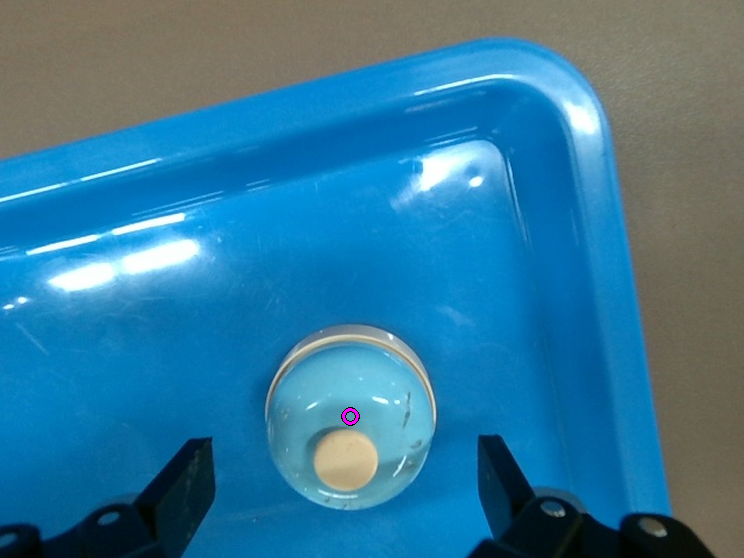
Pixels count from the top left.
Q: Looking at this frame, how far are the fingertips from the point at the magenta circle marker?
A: 2.7cm
